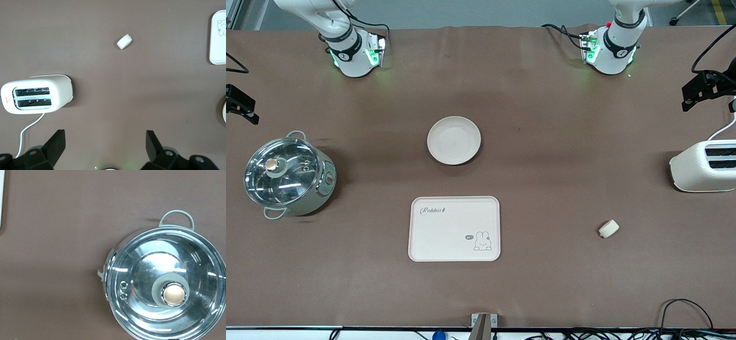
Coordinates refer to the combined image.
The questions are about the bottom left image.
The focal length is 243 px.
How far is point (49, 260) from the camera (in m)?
0.611
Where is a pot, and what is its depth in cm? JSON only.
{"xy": [168, 293], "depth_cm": 42.1}
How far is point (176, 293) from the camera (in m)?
0.421
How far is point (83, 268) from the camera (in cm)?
61.1
